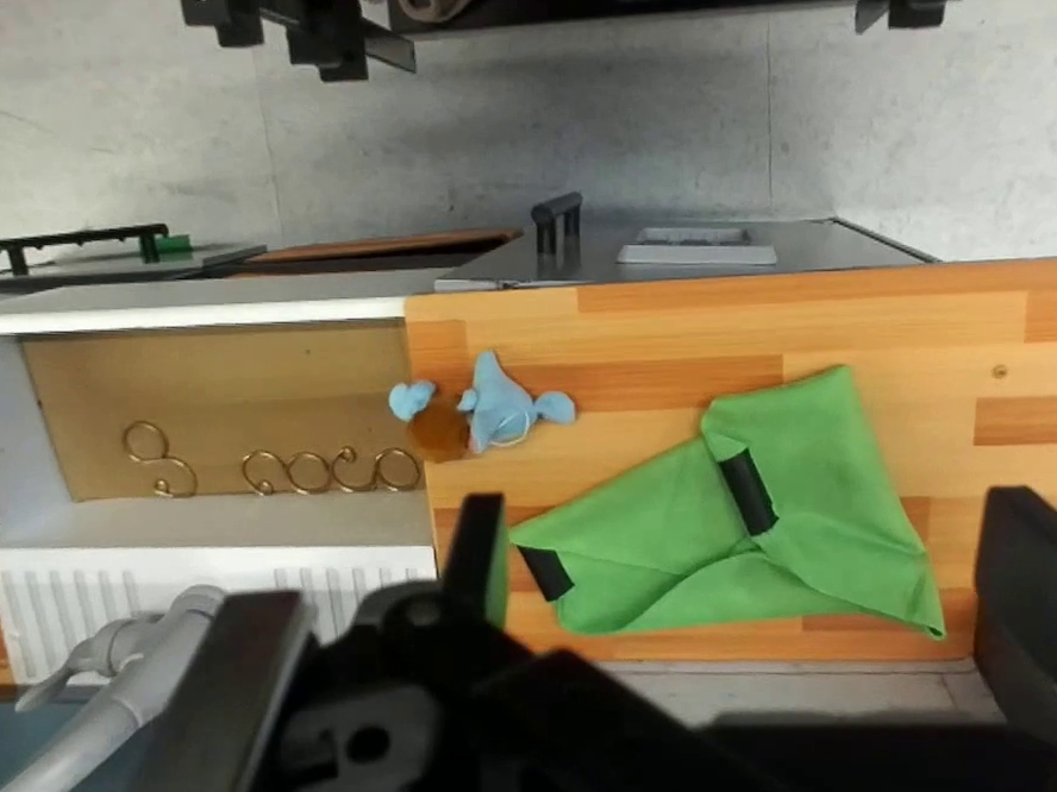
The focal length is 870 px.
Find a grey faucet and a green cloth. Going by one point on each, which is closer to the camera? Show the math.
Grey faucet: pixel (130, 699), depth ~ 44.1 cm
Green cloth: pixel (830, 462), depth ~ 51.2 cm
Compare the depths: 44.1 < 51.2
Closer to the camera: grey faucet
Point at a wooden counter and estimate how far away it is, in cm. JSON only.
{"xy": [951, 313], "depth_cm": 50.2}
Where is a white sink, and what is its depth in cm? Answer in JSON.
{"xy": [200, 527], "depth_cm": 65.0}
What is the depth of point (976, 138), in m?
1.03
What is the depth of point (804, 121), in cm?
105.9
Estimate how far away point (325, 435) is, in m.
0.68
